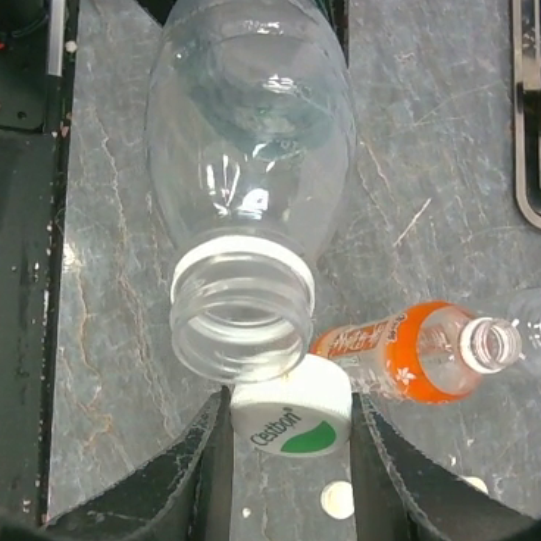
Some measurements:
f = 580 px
Knock the white cap near 296,413 into the orange bottle near 430,355: which way does the orange bottle near 430,355 go on camera, right or left?
right

Suppose a radar at the camera lens pinged once. Would the echo off the orange bottle near 430,355 arrive after the echo off the white cap near 296,413?
yes

If motion from the orange bottle near 430,355's position to the white cap near 296,413's position continued one more equal step, would it end up to the right or left of the white cap near 296,413?
left

In a camera coordinate system whose z axis points into the scene, would the orange bottle near 430,355 sit at a higher z than the white cap near 296,413?
yes

